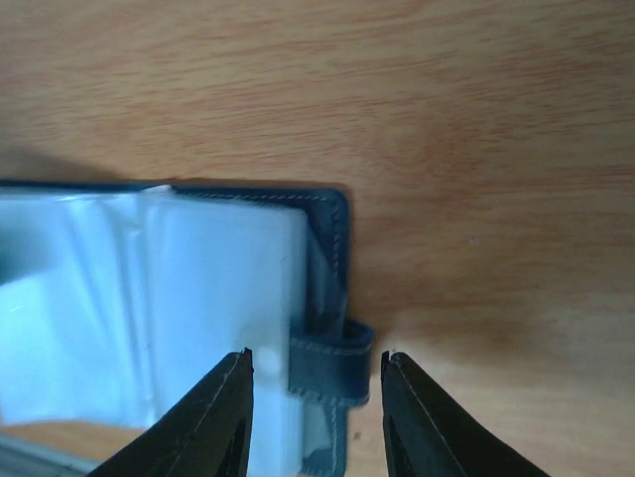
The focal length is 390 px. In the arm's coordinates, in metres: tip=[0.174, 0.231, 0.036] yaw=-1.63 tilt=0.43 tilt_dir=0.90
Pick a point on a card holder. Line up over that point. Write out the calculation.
Card holder: pixel (329, 347)
Going straight down, the gripper lands at: (339, 341)
Offset right in the image ≈ -0.002 m
Offset up in the image ≈ -0.001 m
Image right, in the arm's axes = (cos(yaw), sin(yaw)) = (cos(-1.63), sin(-1.63)) = (-0.059, -0.998)
Image up, in the arm's axes = (-sin(yaw), cos(yaw)) = (0.998, -0.059)
Move = offset right · image right + offset up · image up = -0.002 · (-0.059, -0.998) + (-0.001) · (0.998, -0.059) = (-0.001, 0.002) m
Goal = tip + move = (0.174, 0.231) + (-0.001, 0.002) = (0.173, 0.233) m
Length of the move = √((-0.001)² + 0.002²) = 0.002 m
Lined up before the move (within 0.02 m)? 0.002 < 0.02, so yes
